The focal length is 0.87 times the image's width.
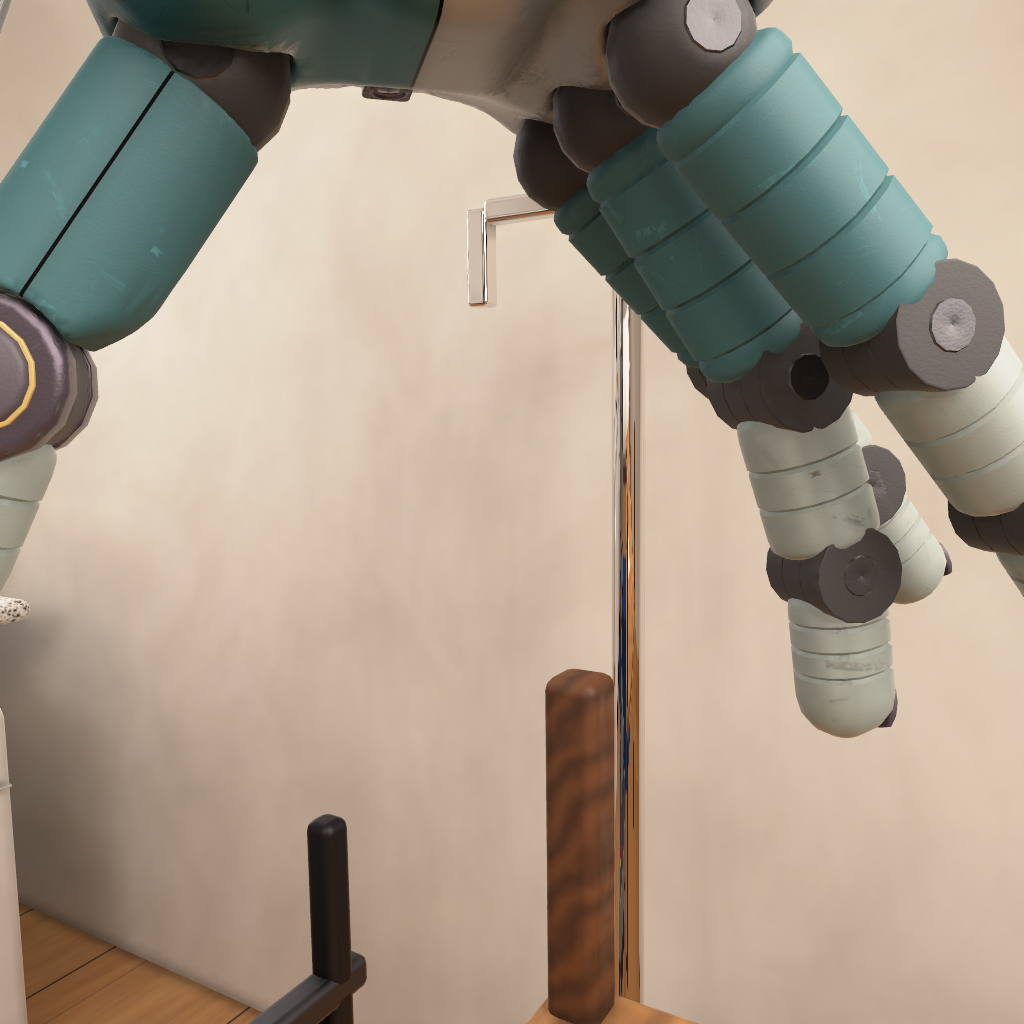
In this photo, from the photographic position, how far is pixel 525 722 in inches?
62.78

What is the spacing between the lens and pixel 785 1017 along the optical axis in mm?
1404

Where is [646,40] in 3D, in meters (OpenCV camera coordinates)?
(0.026, -0.091, 0.173)

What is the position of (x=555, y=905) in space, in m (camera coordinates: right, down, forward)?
(0.037, 0.336, 0.765)

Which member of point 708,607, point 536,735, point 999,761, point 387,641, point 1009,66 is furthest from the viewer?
point 387,641

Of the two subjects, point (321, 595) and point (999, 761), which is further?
point (321, 595)

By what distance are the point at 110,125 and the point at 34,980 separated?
2562 mm

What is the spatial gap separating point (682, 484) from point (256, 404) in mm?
932

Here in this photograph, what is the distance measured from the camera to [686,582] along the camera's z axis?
1.415 meters

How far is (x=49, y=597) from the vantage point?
2.292m

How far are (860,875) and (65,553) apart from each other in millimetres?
1920

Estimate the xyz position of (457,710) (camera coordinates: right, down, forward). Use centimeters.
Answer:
(-10.2, 37.0, 166.8)

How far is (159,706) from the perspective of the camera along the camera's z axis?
211.1cm

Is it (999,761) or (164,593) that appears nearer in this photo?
(999,761)

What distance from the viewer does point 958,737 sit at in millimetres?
1236

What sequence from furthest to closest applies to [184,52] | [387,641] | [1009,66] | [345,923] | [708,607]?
[387,641]
[708,607]
[1009,66]
[345,923]
[184,52]

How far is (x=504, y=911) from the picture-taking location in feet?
5.446

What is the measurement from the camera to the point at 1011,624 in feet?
3.902

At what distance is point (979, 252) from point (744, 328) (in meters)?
1.133

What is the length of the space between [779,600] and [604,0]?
125.2 cm

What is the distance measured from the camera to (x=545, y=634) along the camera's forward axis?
155.5cm

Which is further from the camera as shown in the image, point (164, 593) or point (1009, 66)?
point (164, 593)

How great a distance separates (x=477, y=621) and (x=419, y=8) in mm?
1490
